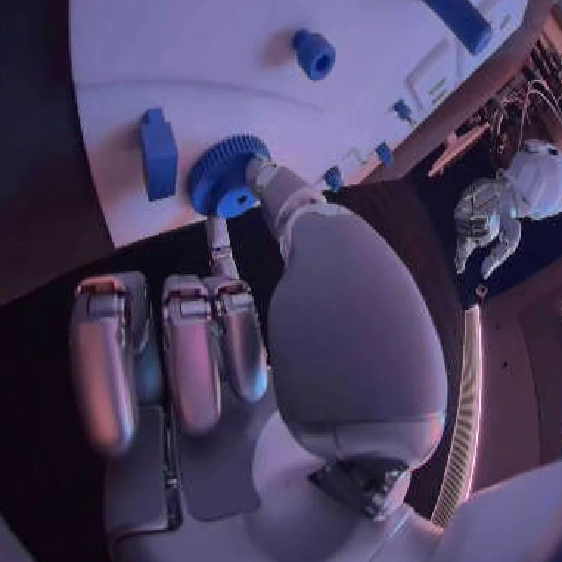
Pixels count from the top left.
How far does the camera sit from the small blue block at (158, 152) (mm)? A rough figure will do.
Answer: Approximately 58mm
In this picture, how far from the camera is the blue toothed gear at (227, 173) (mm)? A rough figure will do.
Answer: Approximately 113mm
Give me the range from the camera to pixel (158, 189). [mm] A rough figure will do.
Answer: Approximately 69mm
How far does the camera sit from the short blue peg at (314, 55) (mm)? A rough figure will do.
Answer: Approximately 52mm
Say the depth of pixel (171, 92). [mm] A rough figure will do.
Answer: Approximately 55mm
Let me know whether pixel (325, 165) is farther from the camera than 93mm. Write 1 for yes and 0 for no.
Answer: 1
